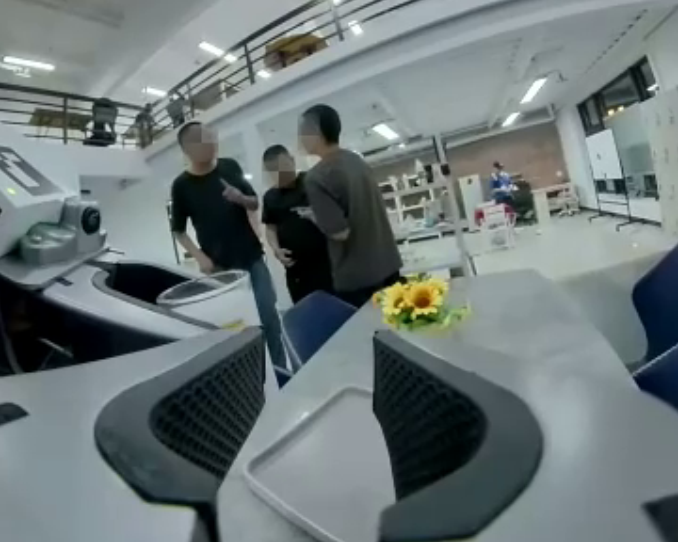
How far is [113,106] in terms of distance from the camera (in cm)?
344.2

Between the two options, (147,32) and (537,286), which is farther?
(147,32)

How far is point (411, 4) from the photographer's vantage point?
2090mm

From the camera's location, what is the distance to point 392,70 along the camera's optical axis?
2314 mm

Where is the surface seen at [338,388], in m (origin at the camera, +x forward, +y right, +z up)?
(0.641, 0.000, -0.261)

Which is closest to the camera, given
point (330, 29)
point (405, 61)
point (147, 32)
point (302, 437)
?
point (302, 437)

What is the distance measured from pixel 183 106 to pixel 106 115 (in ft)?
4.644

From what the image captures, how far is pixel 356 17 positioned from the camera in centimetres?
243.1

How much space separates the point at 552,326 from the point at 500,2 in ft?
9.342

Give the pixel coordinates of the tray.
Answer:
(317,477)

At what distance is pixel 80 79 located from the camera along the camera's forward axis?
4.048 metres

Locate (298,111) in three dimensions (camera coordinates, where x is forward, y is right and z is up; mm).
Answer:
(2894, -457, 1817)

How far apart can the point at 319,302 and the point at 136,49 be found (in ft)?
20.493

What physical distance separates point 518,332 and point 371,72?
2.657 m

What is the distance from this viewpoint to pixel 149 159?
3.938 meters

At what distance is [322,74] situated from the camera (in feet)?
8.094

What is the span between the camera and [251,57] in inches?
117.02

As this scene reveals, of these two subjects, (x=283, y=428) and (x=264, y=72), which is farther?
(x=264, y=72)
